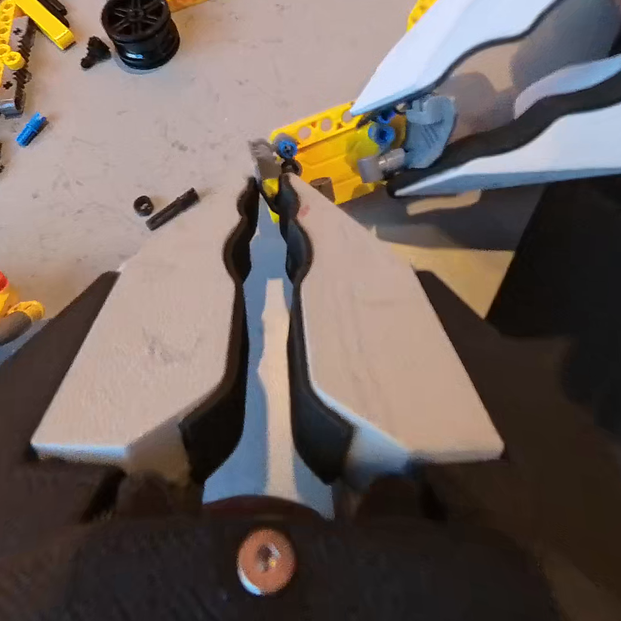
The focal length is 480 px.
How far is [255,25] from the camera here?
204 millimetres

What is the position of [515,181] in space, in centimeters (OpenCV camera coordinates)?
(6.0, -4.0, 14.4)

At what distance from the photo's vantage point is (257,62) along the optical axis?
0.654ft

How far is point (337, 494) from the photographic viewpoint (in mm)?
158

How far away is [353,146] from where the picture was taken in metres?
0.146

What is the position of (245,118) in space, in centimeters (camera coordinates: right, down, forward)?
(-2.9, -8.4, 19.3)

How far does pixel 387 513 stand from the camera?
63 mm

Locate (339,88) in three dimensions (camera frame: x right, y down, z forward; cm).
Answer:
(1.2, -9.7, 19.5)

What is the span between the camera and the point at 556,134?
13.0cm

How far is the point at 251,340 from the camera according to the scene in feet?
0.569

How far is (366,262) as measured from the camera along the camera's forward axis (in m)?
0.099

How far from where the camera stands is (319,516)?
0.162 meters
